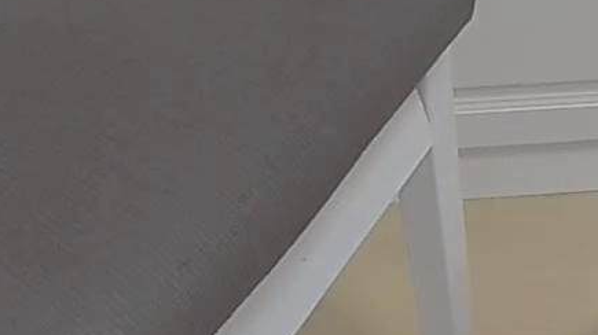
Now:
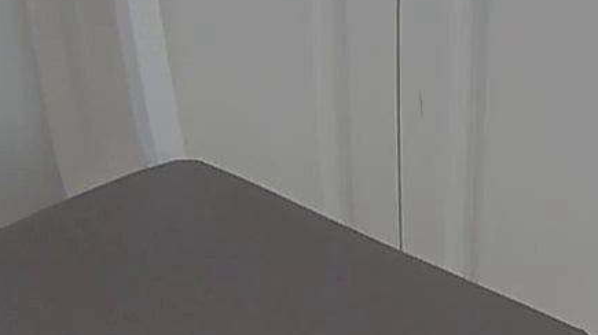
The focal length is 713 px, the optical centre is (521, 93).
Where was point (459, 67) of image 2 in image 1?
out of view
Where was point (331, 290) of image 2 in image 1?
out of view
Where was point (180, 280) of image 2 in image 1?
out of view
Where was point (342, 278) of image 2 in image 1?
out of view
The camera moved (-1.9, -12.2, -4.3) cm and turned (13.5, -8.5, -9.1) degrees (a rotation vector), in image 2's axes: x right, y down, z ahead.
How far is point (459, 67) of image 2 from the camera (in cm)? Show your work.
In image 1: out of view, so can't triangulate
Estimated depth ≈ 60.1 cm
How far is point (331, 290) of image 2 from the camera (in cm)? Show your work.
In image 1: out of view, so can't triangulate
Estimated depth ≈ 37.6 cm
